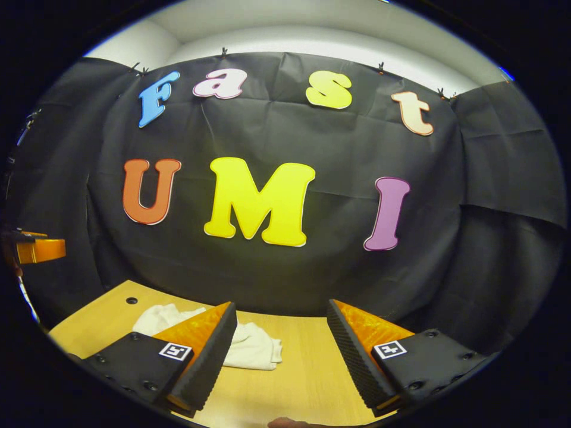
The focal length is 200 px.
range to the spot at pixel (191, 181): 0.639 meters
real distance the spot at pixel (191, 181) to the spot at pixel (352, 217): 0.612 meters
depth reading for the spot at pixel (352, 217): 0.670 meters
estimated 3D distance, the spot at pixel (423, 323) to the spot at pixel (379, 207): 0.765 meters
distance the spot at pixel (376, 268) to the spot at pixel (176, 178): 0.899 meters
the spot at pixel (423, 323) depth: 0.639 meters
